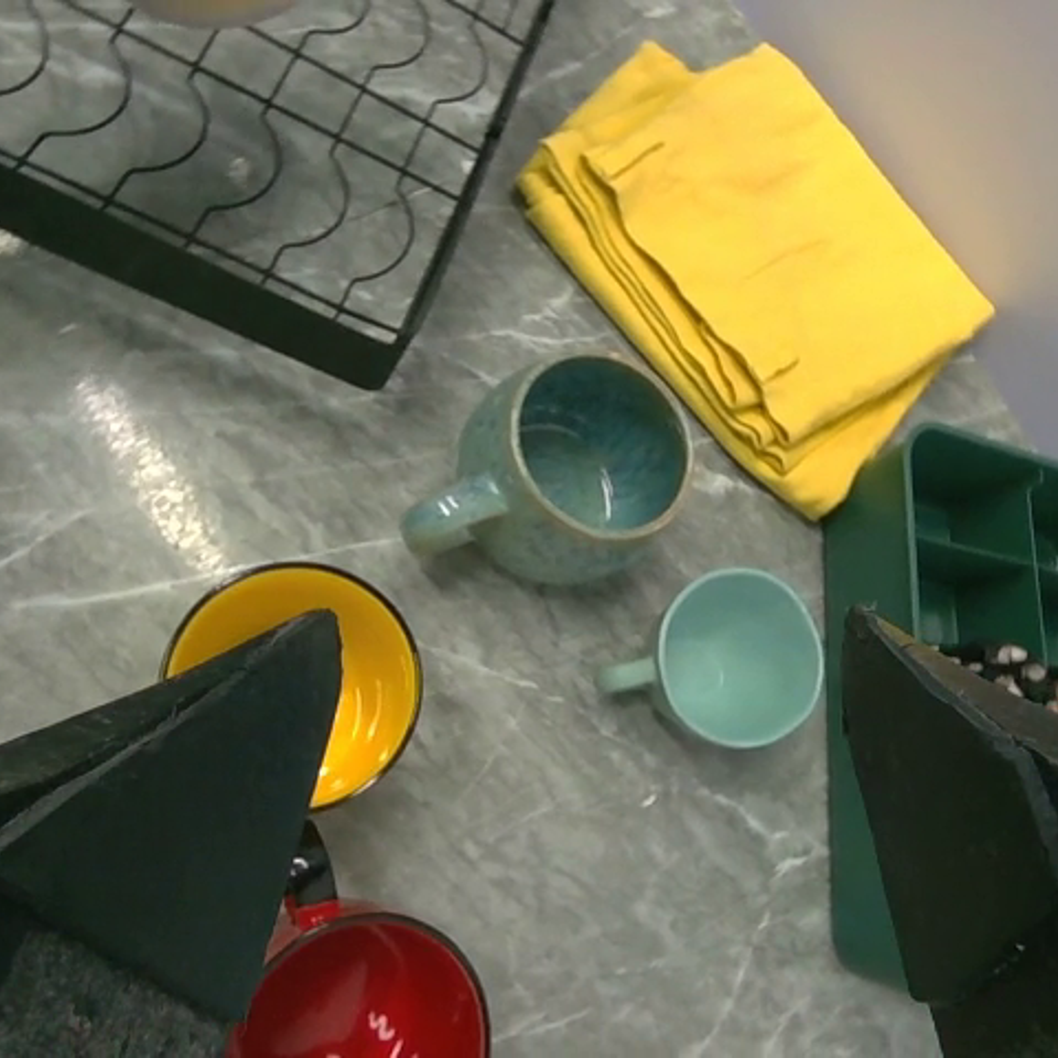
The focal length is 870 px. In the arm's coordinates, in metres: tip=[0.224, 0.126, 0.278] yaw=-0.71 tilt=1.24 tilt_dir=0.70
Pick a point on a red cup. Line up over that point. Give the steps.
Red cup: pixel (366, 981)
Going straight down, the gripper lands at: (378, 732)
Gap right in the picture: about 0.016 m
Gap up in the picture: about -0.095 m
Picture right, in the arm's axes = (cos(yaw), sin(yaw)) = (cos(-0.71), sin(-0.71)) = (0.758, -0.652)
Picture up, in the arm's axes = (-sin(yaw), cos(yaw)) = (0.652, 0.758)
Move = gap right * picture right + gap up * picture up = 0.016 * (0.758, -0.652) + (-0.095) * (0.652, 0.758) = (-0.050, -0.082) m
New position = tip + move = (0.224, 0.126) + (-0.050, -0.082) = (0.174, 0.044) m
Length of the move = sqrt((-0.050)^2 + (-0.082)^2) = 0.096 m
Lined up already (within 0.02 m)? 0.096 >= 0.02, so no
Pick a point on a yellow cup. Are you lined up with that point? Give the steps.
Yellow cup: pixel (382, 677)
Going straight down, the gripper lands at: (378, 732)
Gap right in the picture: about 0.000 m
Gap up in the picture: about 0.021 m
Picture right, in the arm's axes = (cos(yaw), sin(yaw)) = (cos(-0.71), sin(-0.71)) = (0.758, -0.652)
Picture up, in the arm's axes = (-sin(yaw), cos(yaw)) = (0.652, 0.758)
Move = gap right * picture right + gap up * picture up = 0.000 * (0.758, -0.652) + 0.021 * (0.652, 0.758) = (0.014, 0.016) m
New position = tip + move = (0.224, 0.126) + (0.014, 0.016) = (0.238, 0.142) m
Length of the move = sqrt(0.014^2 + 0.016^2) = 0.021 m
Lined up (within 0.02 m)? 0.021 >= 0.02, so no
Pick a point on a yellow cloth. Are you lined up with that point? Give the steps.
Yellow cloth: pixel (710, 199)
Going straight down, the gripper lands at: (378, 732)
Gap right in the picture: about 0.173 m
Gap up in the picture: about 0.329 m
Picture right, in the arm's axes = (cos(yaw), sin(yaw)) = (cos(-0.71), sin(-0.71)) = (0.758, -0.652)
Picture up, in the arm's axes = (-sin(yaw), cos(yaw)) = (0.652, 0.758)
Move = gap right * picture right + gap up * picture up = 0.173 * (0.758, -0.652) + 0.329 * (0.652, 0.758) = (0.346, 0.137) m
New position = tip + move = (0.224, 0.126) + (0.346, 0.137) = (0.570, 0.263) m
Length of the move = sqrt(0.346^2 + 0.137^2) = 0.372 m
Lined up (within 0.02 m)? 0.372 >= 0.02, so no
